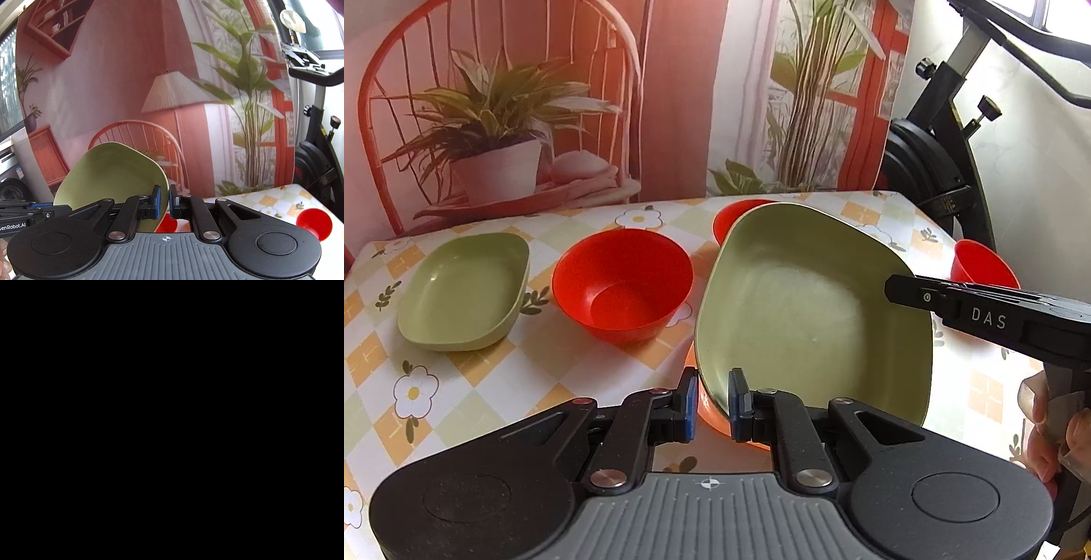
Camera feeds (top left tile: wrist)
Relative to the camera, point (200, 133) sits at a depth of 0.604 m.
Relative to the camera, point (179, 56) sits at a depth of 0.498 m.
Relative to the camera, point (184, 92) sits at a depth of 0.546 m.
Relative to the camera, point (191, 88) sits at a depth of 0.540 m.
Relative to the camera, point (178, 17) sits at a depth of 0.443 m.
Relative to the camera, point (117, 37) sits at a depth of 0.480 m.
